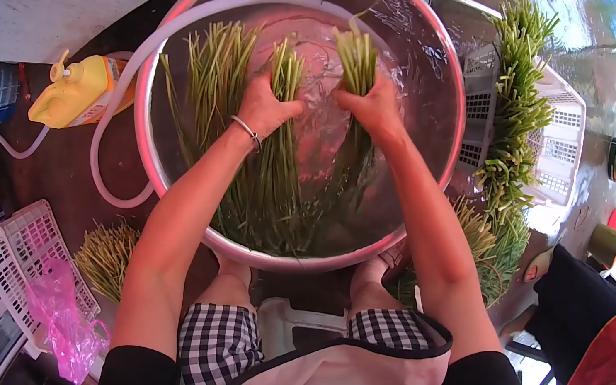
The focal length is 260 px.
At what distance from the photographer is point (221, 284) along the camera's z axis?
423 millimetres

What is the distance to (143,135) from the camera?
358 millimetres

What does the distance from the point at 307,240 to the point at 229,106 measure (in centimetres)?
26.1

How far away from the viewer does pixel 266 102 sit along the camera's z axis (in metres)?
0.323

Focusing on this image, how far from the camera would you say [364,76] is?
1.078 ft

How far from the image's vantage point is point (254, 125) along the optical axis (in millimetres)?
317

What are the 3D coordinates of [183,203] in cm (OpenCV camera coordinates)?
(-14.2, 1.4, 26.9)

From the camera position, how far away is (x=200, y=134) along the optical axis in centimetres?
37.3

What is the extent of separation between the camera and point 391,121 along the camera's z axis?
31.5 cm

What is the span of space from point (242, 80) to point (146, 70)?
0.563 feet

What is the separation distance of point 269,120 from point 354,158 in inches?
5.91

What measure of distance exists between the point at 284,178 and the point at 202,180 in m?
0.154

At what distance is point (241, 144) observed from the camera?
1.036 ft

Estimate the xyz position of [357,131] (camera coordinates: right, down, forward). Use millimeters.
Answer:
(75, -93, 380)

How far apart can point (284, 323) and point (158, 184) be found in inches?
17.75

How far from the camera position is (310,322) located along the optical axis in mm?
607

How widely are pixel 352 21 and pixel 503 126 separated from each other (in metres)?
0.318

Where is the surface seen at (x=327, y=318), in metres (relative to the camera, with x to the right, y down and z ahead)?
(0.050, 0.339, 0.629)
